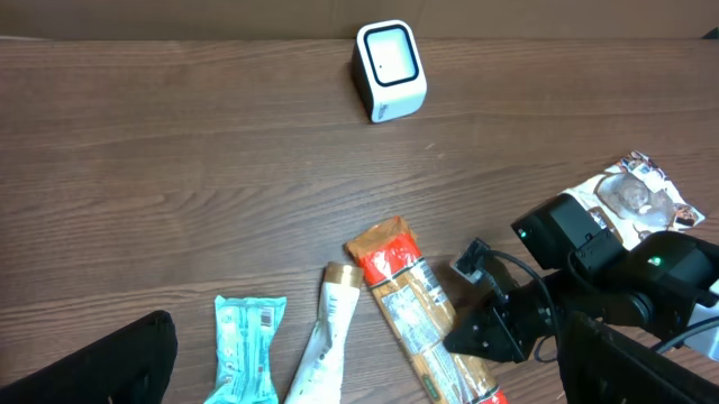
<question>How far is the scanner seen at <391, 69> from me, looking through this camera?</question>
<answer>20.9 inches from the camera.</answer>
<question>How far is the spot at pixel <107, 56> from me, looking through this camera?</question>
<answer>21.2 inches from the camera.</answer>
<question>How far is the packet seen at <415, 320> from me, looking through this camera?</question>
<answer>18.4 inches from the camera.</answer>
<question>How far is the spot at pixel <399, 368> from me, looking through this camera?</question>
<answer>18.7 inches from the camera.</answer>
<question>How far is the spot at pixel <683, 301> from me, looking through this camera?</question>
<answer>10.5 inches from the camera.</answer>
<question>How far is the spot at pixel <9, 190> from me, looking through this camera?</question>
<answer>18.1 inches from the camera.</answer>
<question>Using depth, how far is the scanner seen at <391, 69> from the packet seen at <415, 320>?</question>
<answer>It's about 13.9 inches.</answer>
<question>10 inches: is the spot at pixel <407, 296> farther than that from the camera? (Y/N)</question>
<answer>Y</answer>
